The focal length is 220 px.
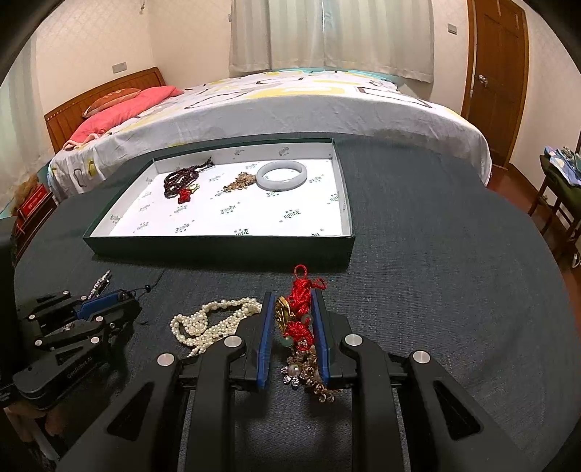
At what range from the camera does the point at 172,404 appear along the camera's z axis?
4.5cm

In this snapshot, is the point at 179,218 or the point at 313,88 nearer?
the point at 179,218

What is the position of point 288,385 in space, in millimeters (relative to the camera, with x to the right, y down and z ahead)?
(-2, 97, 121)

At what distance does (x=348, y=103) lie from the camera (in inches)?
16.27

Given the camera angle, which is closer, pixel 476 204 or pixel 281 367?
pixel 281 367

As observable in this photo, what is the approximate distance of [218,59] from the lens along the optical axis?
1437 mm

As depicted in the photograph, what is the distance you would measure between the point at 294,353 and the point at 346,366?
0.078 metres

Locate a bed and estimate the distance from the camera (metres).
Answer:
(290, 98), 0.435 metres

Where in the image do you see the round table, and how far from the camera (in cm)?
(436, 254), 18.7 cm

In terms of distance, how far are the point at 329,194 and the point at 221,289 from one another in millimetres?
163

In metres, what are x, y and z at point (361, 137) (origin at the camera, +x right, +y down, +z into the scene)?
(0.151, -0.211, 0.427)

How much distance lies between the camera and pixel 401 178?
29.8cm

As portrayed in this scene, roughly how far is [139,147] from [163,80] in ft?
5.960

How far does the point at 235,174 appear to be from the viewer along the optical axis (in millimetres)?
313

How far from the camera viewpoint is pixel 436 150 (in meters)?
0.412

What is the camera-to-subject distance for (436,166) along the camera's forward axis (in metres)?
0.338

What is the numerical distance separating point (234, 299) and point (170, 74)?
7.988ft

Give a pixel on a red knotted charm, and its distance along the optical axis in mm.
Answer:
(303, 305), 111 mm

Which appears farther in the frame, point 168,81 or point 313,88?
point 168,81

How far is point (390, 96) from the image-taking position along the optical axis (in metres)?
0.472

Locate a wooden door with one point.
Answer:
[498, 72]
